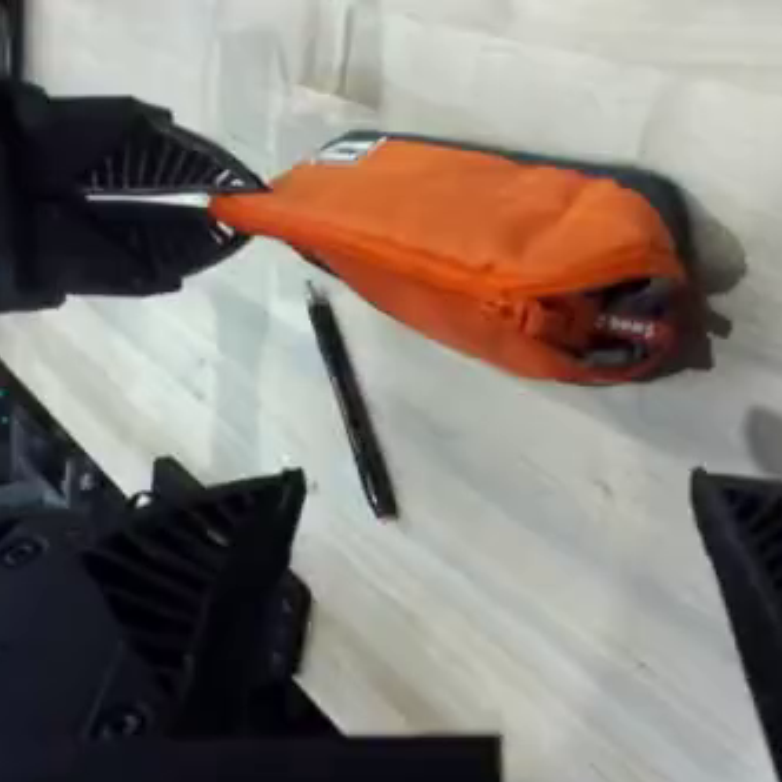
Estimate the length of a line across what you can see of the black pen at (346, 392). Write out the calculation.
Actual size ~ 14.3 cm
Edge pixels: (310, 283), (387, 515)
Apparent size = sqrt((387 - 310)**2 + (515 - 283)**2) = 244 px
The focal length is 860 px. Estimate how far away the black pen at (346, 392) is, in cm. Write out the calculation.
Distance = focal length * actual size / apparent size = 860 * 14.3 / 244 = 50.4 cm
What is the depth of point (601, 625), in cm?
37.8
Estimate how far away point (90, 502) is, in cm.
305.2
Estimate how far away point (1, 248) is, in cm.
36.9
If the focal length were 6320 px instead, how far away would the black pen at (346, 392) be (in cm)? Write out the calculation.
Distance = focal length * actual size / apparent size = 6320 * 14.3 / 244 = 370.4 cm
